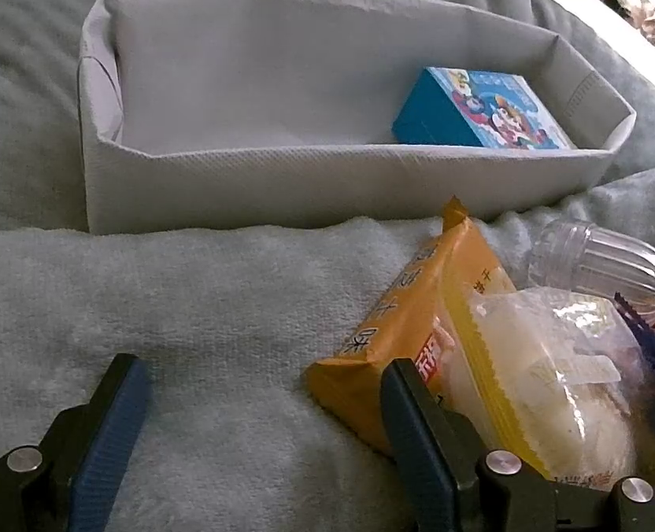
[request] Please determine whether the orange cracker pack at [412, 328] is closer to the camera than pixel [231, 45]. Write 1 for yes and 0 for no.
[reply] 1
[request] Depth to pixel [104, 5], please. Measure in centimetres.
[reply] Approximately 17.2 cm
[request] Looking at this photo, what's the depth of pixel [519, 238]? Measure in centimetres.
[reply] Approximately 19.7 cm
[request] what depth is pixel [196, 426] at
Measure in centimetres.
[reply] Approximately 10.9 cm
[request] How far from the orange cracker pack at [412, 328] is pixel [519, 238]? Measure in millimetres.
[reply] Approximately 94 mm
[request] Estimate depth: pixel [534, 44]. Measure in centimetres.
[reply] Approximately 32.1 cm
